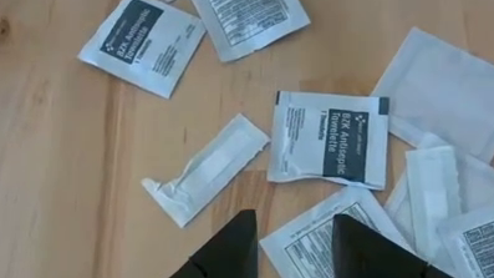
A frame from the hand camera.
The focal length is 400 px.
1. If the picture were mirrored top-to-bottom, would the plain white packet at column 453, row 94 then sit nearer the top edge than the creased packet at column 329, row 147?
no
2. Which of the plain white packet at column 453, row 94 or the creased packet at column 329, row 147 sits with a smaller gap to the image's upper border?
the plain white packet
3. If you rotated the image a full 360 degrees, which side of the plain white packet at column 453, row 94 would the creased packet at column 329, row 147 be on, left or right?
left
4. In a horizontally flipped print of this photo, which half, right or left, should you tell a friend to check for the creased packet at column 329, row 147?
left
